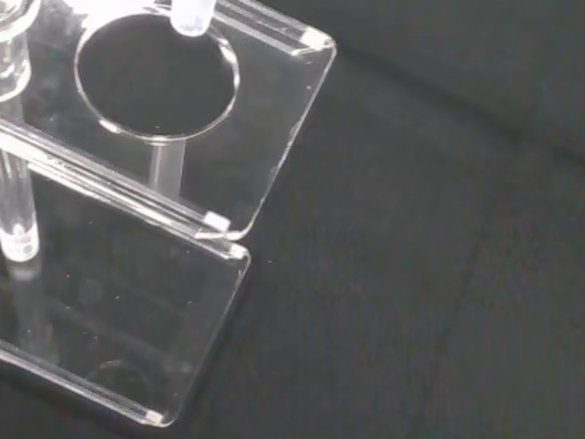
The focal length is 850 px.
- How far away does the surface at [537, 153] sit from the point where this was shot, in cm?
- ~49.8 cm
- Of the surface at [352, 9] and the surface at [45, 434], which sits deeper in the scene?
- the surface at [352, 9]
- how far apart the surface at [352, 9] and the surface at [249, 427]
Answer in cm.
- ~26.1 cm
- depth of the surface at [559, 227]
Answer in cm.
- ~47.9 cm
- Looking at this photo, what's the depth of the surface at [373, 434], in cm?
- ~40.3 cm
